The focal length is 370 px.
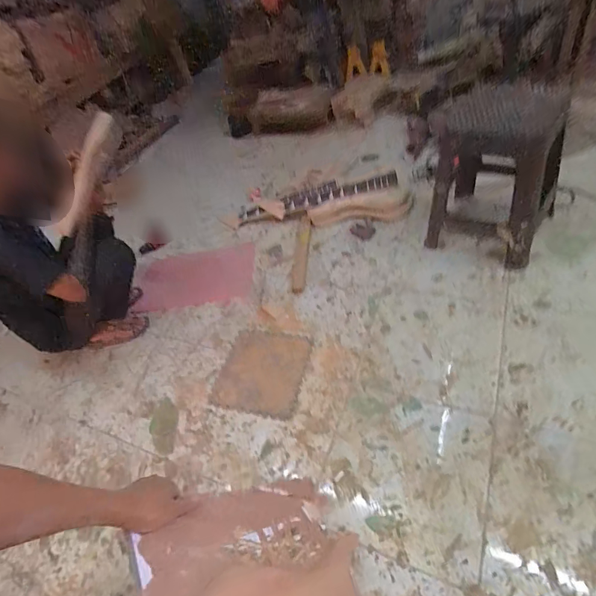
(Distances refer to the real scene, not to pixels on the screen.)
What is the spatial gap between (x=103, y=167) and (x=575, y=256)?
1.686m

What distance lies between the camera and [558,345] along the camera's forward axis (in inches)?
42.41

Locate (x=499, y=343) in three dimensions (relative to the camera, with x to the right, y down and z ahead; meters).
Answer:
(0.602, 0.136, 1.114)

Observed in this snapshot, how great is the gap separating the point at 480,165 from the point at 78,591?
1822 mm

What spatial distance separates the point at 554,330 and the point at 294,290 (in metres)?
0.869

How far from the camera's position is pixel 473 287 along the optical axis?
4.121ft

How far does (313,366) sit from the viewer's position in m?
1.231

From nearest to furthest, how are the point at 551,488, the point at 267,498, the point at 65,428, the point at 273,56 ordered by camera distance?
the point at 267,498 < the point at 551,488 < the point at 65,428 < the point at 273,56

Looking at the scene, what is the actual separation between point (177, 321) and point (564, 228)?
1481mm

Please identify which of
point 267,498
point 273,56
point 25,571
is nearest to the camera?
point 267,498

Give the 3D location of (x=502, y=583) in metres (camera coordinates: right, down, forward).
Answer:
(0.428, 0.596, 0.780)

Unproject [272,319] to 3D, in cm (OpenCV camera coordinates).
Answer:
(-9.6, 8.1, 140.8)

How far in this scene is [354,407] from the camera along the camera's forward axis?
3.667 feet

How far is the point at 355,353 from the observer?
4.053 feet

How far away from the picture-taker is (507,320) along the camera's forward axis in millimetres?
1151

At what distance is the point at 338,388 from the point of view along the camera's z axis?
46.05 inches

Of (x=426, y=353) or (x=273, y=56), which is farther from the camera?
(x=273, y=56)

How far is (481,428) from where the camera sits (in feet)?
3.230

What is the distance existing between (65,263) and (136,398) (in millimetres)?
553

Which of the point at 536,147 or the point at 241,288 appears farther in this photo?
the point at 241,288

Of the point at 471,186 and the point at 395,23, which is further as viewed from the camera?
the point at 395,23

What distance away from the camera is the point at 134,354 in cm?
143.4

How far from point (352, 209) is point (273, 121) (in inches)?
44.00
